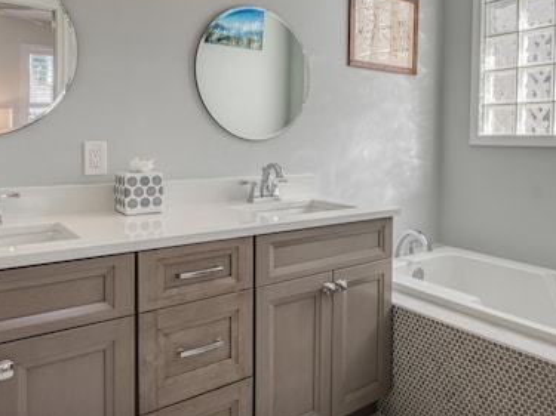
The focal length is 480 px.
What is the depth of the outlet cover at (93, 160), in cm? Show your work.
Edge pixels: (95, 140), (95, 175)
Physical span ≈ 12.9 cm
Span in the image = 175 - 140 = 35 px
Distance = focal length · physical span / span in the image = 480 · 12.9 / 35 = 176.9 cm
